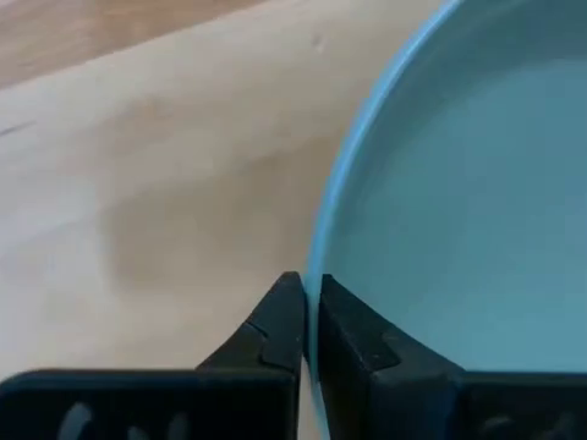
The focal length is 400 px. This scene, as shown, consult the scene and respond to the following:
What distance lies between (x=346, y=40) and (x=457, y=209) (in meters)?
0.062

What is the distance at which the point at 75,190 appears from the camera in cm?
11.7

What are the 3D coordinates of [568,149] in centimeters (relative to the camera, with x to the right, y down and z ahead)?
(8.7, -2.2, 12.9)

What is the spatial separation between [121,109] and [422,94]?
0.086 meters

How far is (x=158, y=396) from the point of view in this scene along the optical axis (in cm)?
3.4

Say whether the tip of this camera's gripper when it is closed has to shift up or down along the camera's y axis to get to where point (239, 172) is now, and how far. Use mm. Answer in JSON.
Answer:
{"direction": "up", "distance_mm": 35}

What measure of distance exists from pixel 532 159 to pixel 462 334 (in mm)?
61

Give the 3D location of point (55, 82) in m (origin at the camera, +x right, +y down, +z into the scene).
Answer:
(-0.069, -0.040, 0.111)

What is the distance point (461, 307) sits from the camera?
0.441 feet

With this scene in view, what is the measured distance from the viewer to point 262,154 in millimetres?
122

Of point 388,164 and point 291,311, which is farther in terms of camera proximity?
point 388,164

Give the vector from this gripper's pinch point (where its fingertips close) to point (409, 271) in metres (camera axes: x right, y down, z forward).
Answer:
(0.031, -0.004, 0.016)

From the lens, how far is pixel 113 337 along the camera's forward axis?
0.128m

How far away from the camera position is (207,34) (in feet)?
0.372

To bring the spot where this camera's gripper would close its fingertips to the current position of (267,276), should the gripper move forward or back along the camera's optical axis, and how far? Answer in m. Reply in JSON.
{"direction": "forward", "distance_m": 0.021}

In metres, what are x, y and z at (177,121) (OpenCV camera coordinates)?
(-0.035, -0.029, 0.117)

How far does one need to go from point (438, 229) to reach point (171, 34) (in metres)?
0.099

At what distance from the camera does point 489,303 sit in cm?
13.7

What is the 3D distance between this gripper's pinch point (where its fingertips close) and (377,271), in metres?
0.024

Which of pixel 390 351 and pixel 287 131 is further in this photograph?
pixel 287 131

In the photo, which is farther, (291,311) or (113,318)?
(113,318)

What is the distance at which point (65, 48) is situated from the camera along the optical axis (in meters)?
0.109

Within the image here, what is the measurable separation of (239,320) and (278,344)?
0.069 m

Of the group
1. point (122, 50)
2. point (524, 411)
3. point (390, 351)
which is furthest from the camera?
point (122, 50)

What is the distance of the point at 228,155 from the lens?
0.121 meters

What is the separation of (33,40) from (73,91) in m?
0.017

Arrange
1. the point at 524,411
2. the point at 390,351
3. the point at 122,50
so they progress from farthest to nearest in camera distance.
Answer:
the point at 122,50 > the point at 390,351 > the point at 524,411
